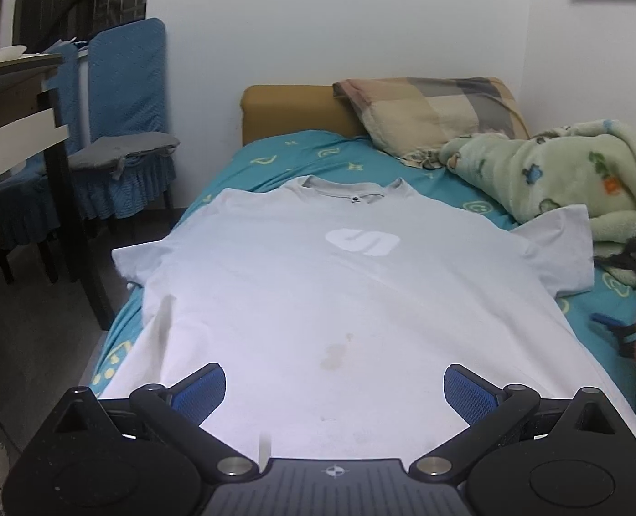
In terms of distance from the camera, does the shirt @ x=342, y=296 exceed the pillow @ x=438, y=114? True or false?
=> False.
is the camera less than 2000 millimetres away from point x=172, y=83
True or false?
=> True.
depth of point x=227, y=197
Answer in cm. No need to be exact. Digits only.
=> 53
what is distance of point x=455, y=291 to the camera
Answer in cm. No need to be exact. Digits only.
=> 37
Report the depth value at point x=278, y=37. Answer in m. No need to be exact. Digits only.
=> 1.05
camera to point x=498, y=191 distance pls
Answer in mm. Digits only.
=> 645
